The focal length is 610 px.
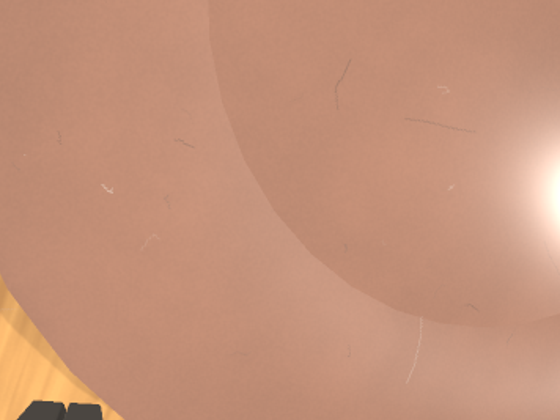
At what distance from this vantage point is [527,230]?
0.146 metres

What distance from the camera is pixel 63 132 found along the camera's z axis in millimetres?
114

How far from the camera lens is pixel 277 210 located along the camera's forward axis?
0.440 feet

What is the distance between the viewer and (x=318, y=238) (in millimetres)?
137

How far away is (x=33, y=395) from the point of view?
14.3 cm

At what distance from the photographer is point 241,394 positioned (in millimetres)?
136

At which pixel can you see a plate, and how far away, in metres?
(390, 140), 0.134 metres

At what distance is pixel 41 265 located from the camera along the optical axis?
0.388 ft

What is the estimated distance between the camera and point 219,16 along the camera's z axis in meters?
0.121
